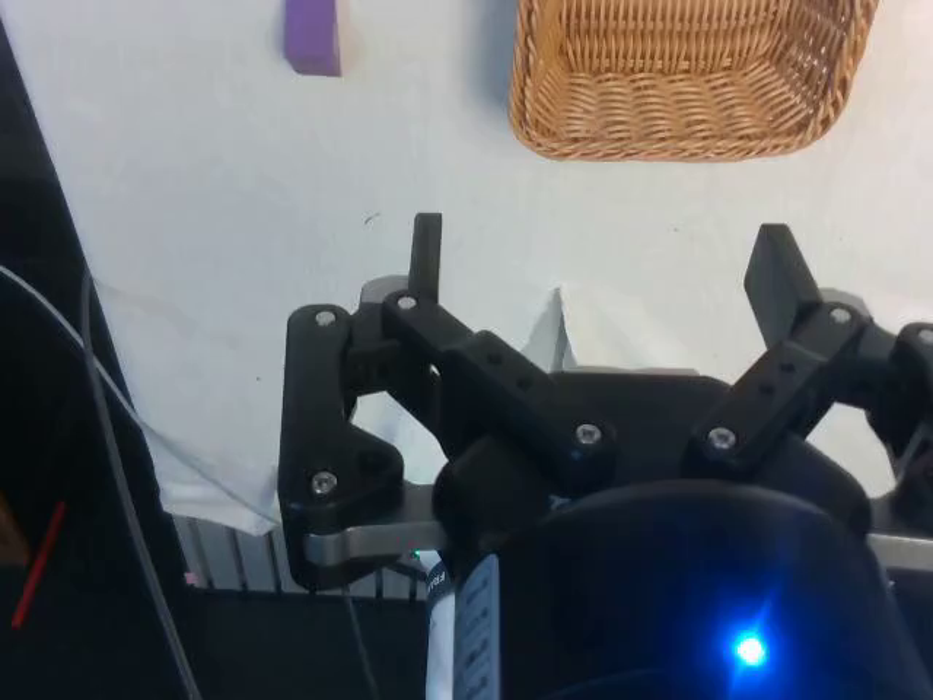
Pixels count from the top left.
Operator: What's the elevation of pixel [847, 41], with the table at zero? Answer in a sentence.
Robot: Its height is 62 mm.
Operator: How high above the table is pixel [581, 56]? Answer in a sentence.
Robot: It's 15 mm up.
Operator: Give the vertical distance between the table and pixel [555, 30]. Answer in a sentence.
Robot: It's 23 mm up.
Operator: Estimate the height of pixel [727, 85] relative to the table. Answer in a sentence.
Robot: It's 20 mm up.
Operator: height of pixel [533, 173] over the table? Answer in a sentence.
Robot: Its height is 0 mm.
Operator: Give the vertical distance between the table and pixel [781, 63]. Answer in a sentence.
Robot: It's 19 mm up.
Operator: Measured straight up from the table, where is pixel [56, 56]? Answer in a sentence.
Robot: It's 0 mm up.
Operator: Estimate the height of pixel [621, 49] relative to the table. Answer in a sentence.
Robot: It's 16 mm up.
